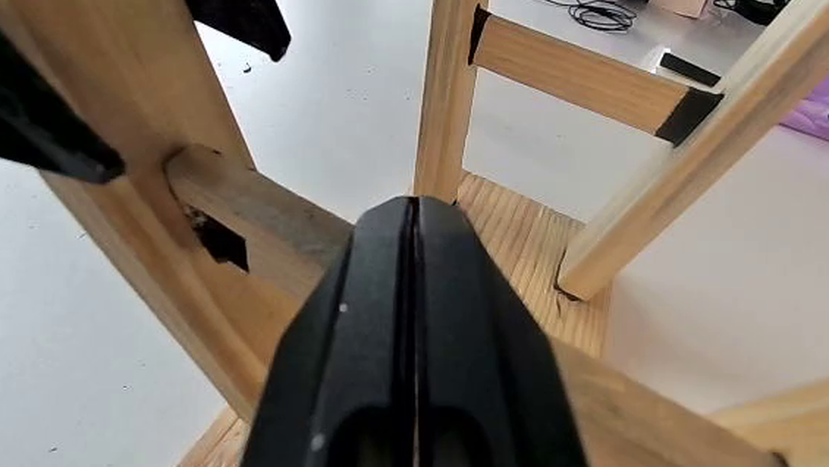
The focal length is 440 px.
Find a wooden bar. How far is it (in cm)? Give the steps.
Pixel: (574, 74)
Endpoints: (480, 39), (673, 111)
Span in pixels = sqrt((673 - 480)^2 + (111 - 39)^2) = 206 px
Physical span ≈ 9.5 cm
Distance = focal length * physical span / span in pixels = 440 * 9.5 / 206 = 20.3 cm
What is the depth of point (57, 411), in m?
0.179
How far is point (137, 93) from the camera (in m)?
0.098
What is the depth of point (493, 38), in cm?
21.5
